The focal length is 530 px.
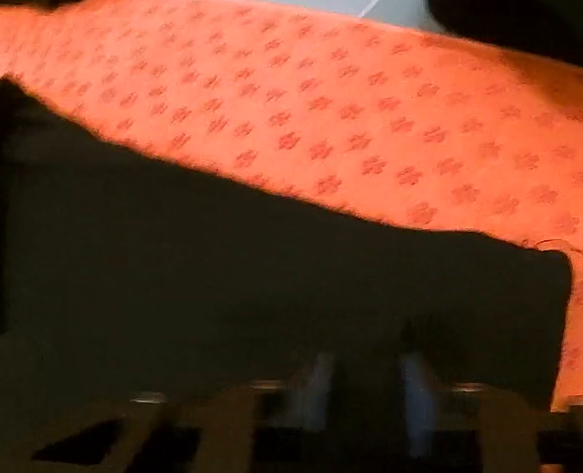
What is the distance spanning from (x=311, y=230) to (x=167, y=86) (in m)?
0.156

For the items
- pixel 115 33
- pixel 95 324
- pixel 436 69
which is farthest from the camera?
pixel 115 33

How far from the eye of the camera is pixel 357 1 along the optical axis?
33.1cm

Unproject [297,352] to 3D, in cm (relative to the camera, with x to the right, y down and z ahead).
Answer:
(0.2, 4.0, 18.2)

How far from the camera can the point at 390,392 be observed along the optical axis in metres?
0.149

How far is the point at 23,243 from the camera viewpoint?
9.63 inches

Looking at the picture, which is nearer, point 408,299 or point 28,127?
point 408,299

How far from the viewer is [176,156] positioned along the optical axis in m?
0.274

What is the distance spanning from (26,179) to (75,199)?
0.044 meters

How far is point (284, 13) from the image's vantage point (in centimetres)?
33.2

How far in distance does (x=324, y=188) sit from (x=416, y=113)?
63mm

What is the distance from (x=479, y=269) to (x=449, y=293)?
0.015 m

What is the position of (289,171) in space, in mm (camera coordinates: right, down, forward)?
(-1, -30, 251)

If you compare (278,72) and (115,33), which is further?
(115,33)

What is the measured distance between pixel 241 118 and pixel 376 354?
158 millimetres

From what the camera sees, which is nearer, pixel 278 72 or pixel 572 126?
pixel 572 126

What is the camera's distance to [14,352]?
209mm

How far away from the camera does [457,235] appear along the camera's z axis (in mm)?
196

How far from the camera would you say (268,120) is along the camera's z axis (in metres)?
0.273

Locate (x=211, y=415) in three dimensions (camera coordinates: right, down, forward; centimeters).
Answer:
(-1.4, 2.9, 8.5)

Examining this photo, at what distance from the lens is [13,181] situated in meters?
0.271

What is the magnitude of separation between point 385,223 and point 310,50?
13.3cm

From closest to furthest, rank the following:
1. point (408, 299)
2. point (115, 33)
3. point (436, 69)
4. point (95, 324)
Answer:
point (408, 299) → point (95, 324) → point (436, 69) → point (115, 33)
